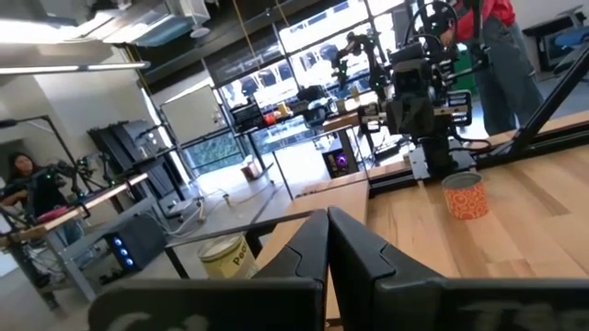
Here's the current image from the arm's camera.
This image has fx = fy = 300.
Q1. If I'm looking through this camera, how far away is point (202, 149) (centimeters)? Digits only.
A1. 471.9

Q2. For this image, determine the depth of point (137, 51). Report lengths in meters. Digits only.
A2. 4.732

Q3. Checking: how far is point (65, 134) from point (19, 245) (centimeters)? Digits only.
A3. 164.5

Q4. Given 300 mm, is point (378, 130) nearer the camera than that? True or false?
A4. false

